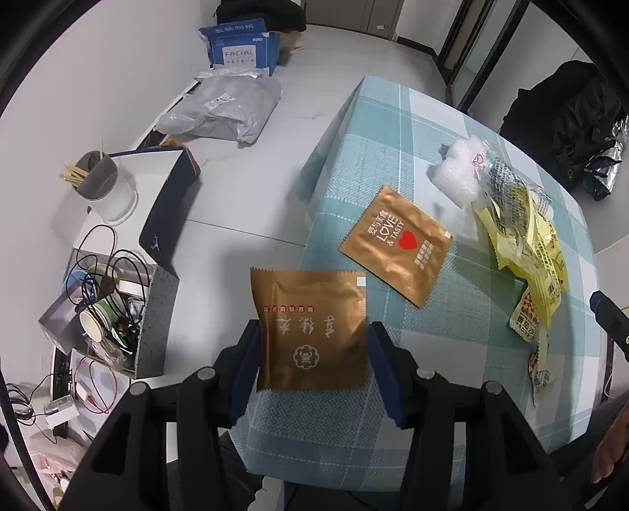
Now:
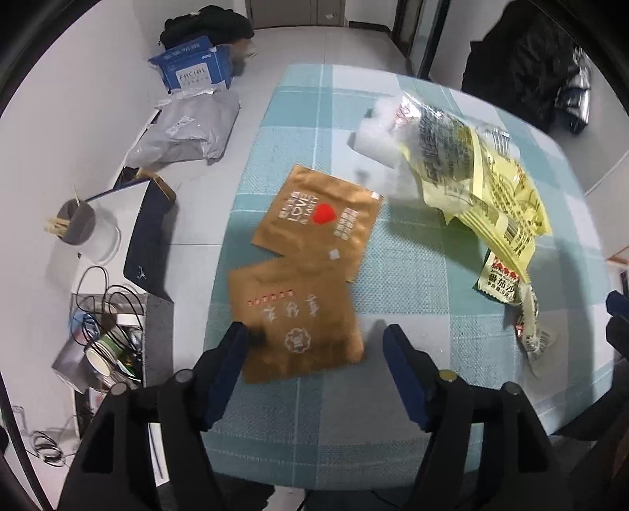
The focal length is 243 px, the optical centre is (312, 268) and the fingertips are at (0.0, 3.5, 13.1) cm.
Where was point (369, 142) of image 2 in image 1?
[450, 182]
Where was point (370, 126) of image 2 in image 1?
[452, 166]
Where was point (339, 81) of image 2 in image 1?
[416, 108]
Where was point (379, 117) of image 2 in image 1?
[458, 159]
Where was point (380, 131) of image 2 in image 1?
[459, 173]
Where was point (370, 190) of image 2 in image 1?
[444, 228]
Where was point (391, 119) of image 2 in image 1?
[468, 164]
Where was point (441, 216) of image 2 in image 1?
[493, 261]
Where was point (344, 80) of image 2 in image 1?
[420, 108]
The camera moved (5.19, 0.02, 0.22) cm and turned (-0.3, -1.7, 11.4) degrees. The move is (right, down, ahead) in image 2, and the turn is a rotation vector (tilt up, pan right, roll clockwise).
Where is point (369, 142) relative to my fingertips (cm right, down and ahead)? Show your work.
Match in image 1: (450, 182)
Lens distortion: too large to triangulate
Depth by eye ≈ 14.5 cm
Right of the camera ≈ 3.8 cm
Down from the camera ≈ -8.5 cm
Offset = (right, down, depth) - fingertips = (3.8, -8.5, 14.5) - (0.0, 3.5, 13.1) = (3.8, -12.0, 1.4) cm
Between the fingers? no
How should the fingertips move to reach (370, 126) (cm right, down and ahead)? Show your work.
Match in image 1: (452, 166)
Lens distortion: too large to triangulate
Depth by eye ≈ 14.1 cm
Right of the camera ≈ 3.9 cm
Down from the camera ≈ -9.6 cm
Offset = (right, down, depth) - fingertips = (3.9, -9.6, 14.1) - (0.0, 3.5, 13.1) = (3.9, -13.1, 1.0) cm
Between the fingers? no
